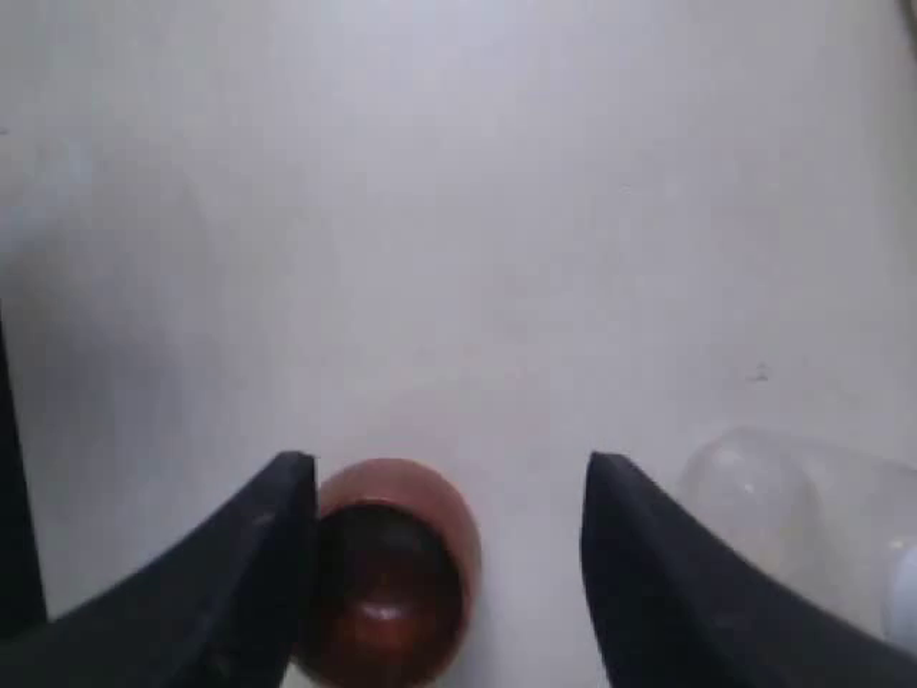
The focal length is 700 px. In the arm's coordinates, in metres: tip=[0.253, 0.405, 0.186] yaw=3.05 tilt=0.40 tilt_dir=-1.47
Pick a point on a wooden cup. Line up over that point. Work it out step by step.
Wooden cup: at (394, 575)
Spot straight below the gripper: (480, 402)
Error right in the picture ≈ -0.034 m
Error up in the picture ≈ -0.072 m
Picture right, in the arm's axes = (cos(yaw), sin(yaw)) = (cos(3.05), sin(3.05)) = (-0.996, 0.091)
Picture up, in the arm's axes = (-sin(yaw), cos(yaw)) = (-0.091, -0.996)
Move = error right × picture right + error up × picture up = -0.034 × (-0.996, 0.091) + (-0.072) × (-0.091, -0.996) = (0.040, 0.069) m
New position = tip + move = (0.253, 0.405) + (0.040, 0.069) = (0.293, 0.474) m
Length of the move = √(0.040² + 0.069²) = 0.080 m
Already lined up (within 0.02 m)? 0.080 ≥ 0.02, so no
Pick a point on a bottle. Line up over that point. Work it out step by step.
Bottle: at (781, 502)
Spot straight below the gripper: (480, 402)
Error right in the picture ≈ 0.130 m
Error up in the picture ≈ -0.039 m
Picture right, in the arm's axes = (cos(yaw), sin(yaw)) = (cos(3.05), sin(3.05)) = (-0.996, 0.091)
Picture up, in the arm's axes = (-sin(yaw), cos(yaw)) = (-0.091, -0.996)
Move = error right × picture right + error up × picture up = 0.130 × (-0.996, 0.091) + (-0.039) × (-0.091, -0.996) = (-0.126, 0.051) m
New position = tip + move = (0.253, 0.405) + (-0.126, 0.051) = (0.127, 0.456) m
Length of the move = √((-0.126)² + 0.051²) = 0.136 m
Already lined up (within 0.02 m)? 0.136 ≥ 0.02, so no
